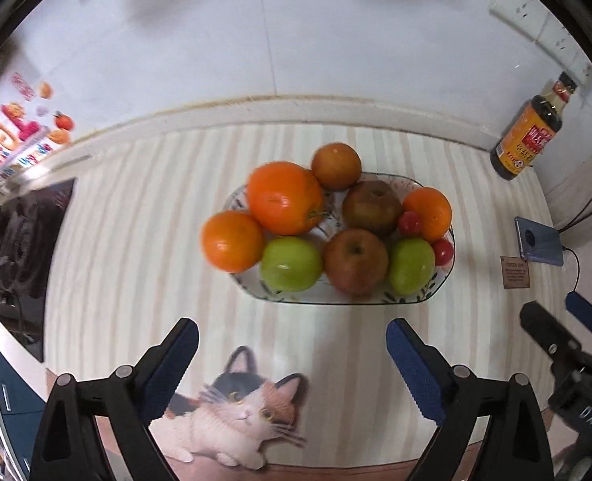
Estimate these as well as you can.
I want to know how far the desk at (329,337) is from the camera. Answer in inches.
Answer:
9.9 inches
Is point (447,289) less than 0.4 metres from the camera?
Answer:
Yes
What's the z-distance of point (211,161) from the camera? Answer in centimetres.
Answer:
33.8 centimetres
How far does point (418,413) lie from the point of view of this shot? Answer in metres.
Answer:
0.211 metres
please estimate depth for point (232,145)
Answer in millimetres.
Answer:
345 millimetres
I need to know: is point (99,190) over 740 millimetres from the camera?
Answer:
No
